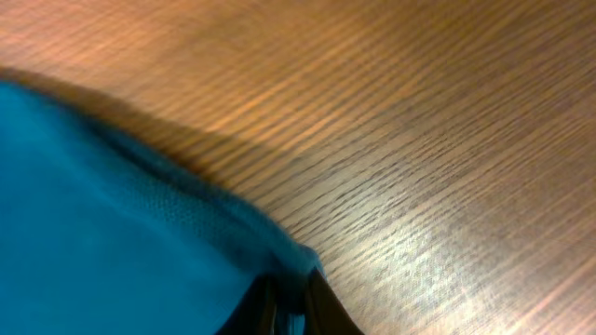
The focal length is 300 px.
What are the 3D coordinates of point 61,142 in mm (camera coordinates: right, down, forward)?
(-65, -7, 84)

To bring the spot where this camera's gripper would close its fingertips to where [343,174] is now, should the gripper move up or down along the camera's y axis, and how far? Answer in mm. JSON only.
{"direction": "up", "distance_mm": 32}

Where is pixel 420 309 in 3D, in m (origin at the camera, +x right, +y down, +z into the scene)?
(0.052, 0.060, 0.125)

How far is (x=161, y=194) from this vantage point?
9.2 cm

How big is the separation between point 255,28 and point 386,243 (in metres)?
0.091

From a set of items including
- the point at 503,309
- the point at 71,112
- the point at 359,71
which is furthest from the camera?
the point at 503,309

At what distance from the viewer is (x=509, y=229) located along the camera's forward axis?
5.23 inches

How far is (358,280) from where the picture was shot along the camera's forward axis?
11.6 cm

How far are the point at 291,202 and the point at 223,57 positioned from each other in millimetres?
53

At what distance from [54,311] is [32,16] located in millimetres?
85

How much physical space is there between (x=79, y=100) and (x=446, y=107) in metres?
0.125

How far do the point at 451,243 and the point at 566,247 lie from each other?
6.8cm

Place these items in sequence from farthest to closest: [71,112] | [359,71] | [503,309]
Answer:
[503,309] → [359,71] → [71,112]

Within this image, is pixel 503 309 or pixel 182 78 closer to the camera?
pixel 182 78

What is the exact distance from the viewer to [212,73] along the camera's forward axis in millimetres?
95

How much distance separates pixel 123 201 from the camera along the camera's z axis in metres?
0.090

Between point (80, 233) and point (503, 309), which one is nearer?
point (80, 233)

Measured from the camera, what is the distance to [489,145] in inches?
4.92

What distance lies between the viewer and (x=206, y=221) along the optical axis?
96mm

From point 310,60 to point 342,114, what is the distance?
0.070ft

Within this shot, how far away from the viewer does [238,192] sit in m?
0.101

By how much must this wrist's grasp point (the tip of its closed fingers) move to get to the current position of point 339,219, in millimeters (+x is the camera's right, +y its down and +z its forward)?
(16, -16, 16)

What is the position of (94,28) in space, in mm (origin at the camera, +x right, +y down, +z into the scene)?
(-57, -40, 85)

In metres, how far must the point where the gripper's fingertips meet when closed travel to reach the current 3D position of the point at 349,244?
0.028

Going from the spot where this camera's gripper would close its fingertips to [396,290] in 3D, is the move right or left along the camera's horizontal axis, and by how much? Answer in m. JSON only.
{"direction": "right", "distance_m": 0.041}

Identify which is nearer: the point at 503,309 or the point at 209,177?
the point at 209,177

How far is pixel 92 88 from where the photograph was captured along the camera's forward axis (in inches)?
3.42
